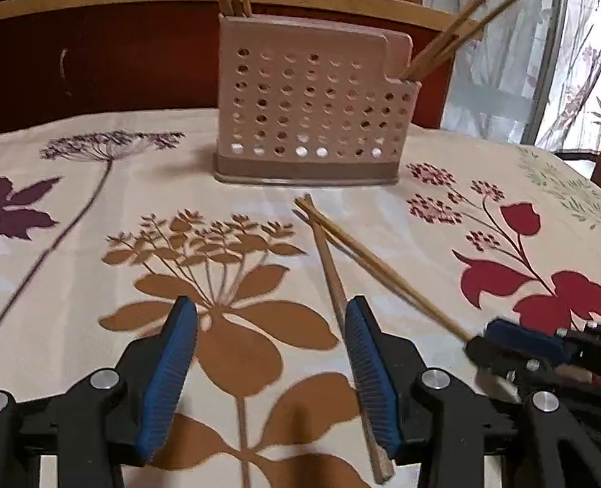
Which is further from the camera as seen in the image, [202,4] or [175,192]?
[202,4]

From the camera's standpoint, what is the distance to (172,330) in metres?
0.102

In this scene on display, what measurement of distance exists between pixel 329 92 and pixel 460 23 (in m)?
0.132

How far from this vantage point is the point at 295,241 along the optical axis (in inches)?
11.08

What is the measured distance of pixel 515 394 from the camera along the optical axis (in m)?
0.186

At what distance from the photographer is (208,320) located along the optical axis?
0.211m

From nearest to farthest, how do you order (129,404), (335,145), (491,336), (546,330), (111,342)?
1. (129,404)
2. (111,342)
3. (491,336)
4. (546,330)
5. (335,145)

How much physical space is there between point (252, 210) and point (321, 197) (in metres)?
0.067

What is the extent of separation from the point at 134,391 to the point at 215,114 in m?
0.492

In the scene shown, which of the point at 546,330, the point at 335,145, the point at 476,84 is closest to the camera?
the point at 546,330

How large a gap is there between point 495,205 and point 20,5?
88.9 cm

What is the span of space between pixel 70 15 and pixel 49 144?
15.32 inches

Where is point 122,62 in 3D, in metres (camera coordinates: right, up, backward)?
(-0.335, 0.341, -0.612)

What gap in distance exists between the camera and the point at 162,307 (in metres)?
0.212

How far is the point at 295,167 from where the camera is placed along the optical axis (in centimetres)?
34.2

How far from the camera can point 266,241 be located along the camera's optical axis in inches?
10.90

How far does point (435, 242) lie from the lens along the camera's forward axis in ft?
0.994

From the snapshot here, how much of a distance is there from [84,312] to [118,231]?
0.084 meters

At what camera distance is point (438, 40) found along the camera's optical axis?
282 millimetres

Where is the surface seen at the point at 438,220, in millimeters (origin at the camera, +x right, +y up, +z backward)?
(126, 20, -334)

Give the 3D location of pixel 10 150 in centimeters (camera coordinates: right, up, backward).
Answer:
(-34.1, 10.4, -34.8)

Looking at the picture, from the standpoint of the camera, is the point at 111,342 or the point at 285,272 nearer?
the point at 111,342

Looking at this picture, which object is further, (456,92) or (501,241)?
(456,92)
